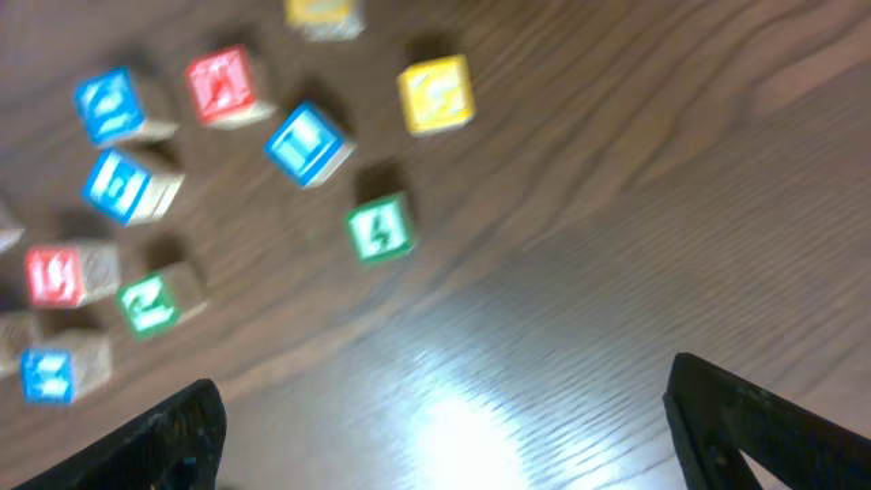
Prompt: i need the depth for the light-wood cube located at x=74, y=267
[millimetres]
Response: About 247 millimetres.

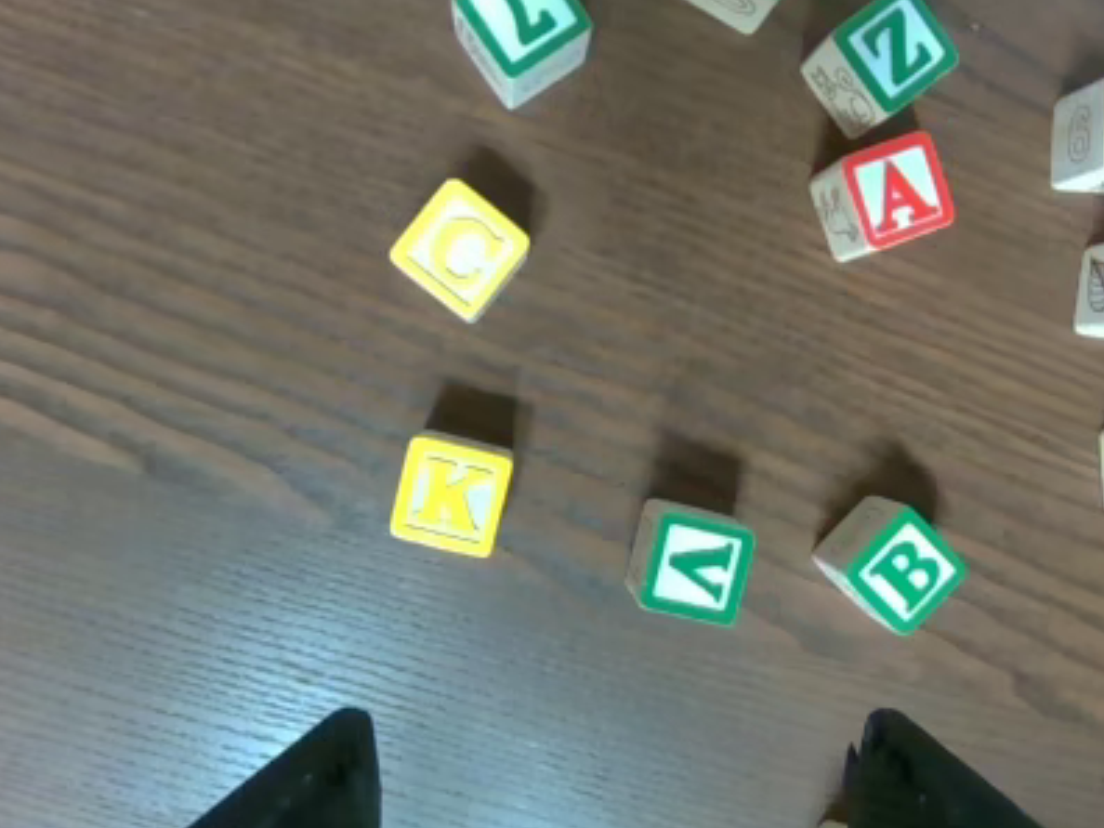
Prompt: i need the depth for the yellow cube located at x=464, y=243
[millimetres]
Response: About 258 millimetres.

